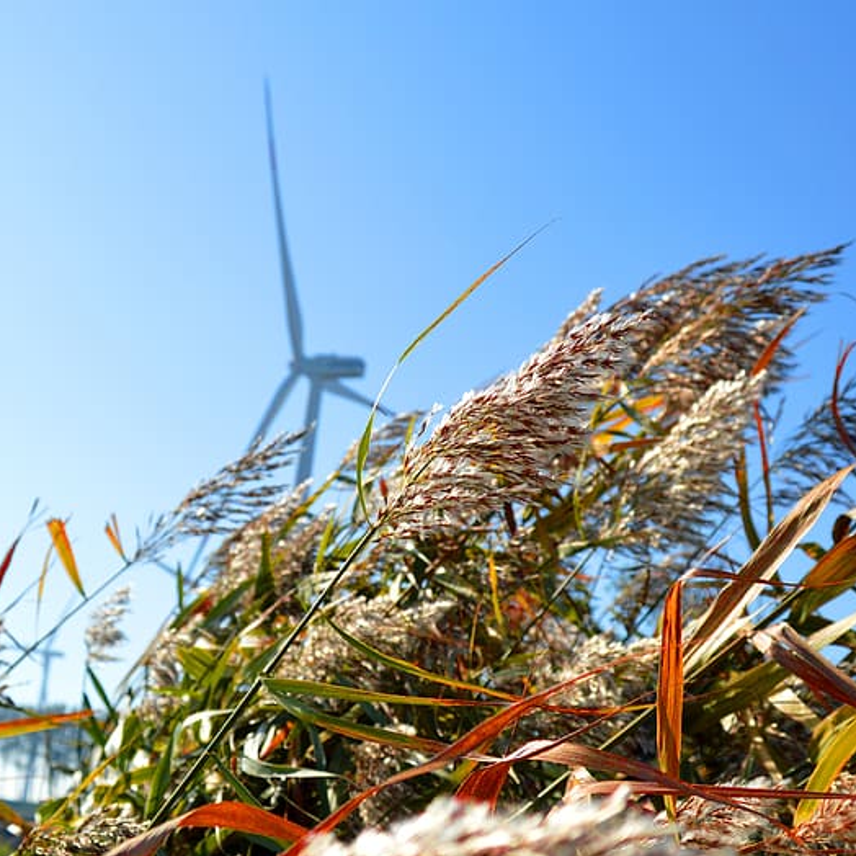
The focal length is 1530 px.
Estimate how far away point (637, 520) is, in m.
1.776
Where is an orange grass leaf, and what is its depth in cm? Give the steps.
Location: (672, 683)
Endpoints: (670, 812), (675, 580)
Size in the image = √((675 - 670)² + (812 - 580)²) = 232 px
True size ≈ 15.3 cm
Distance from the camera = focal length · true size / size in the image = 1530 · 15.3 / 232 = 100.9 cm
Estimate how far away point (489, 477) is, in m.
1.087
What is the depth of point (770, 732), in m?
1.523
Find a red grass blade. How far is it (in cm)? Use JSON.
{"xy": [156, 840], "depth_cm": 83.0}
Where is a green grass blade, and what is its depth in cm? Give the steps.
Location: (407, 353)
Endpoints: (355, 494), (548, 222)
Size in the image = √((548 - 355)² + (494 - 222)²) = 334 px
True size ≈ 25.2 cm
Distance from the camera = focal length · true size / size in the image = 1530 · 25.2 / 334 = 115.4 cm
